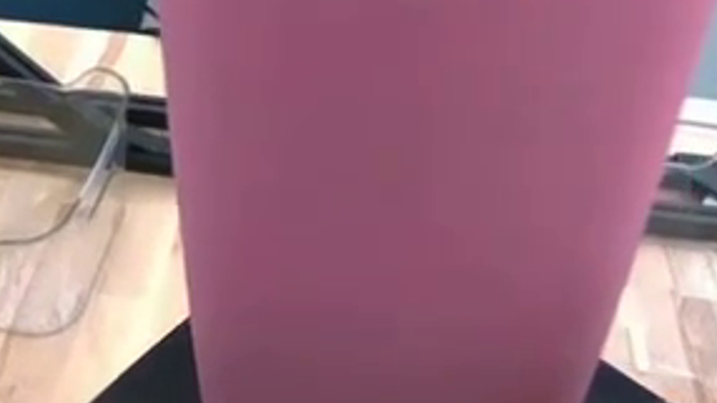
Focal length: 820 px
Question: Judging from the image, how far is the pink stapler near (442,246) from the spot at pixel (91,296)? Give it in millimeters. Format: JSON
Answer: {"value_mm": 529}

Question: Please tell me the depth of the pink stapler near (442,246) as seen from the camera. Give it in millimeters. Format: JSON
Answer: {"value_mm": 63}

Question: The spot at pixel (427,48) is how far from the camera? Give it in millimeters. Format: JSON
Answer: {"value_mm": 53}

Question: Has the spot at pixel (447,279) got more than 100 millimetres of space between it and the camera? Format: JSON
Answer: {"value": false}

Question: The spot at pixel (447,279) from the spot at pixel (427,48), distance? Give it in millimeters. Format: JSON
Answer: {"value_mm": 20}

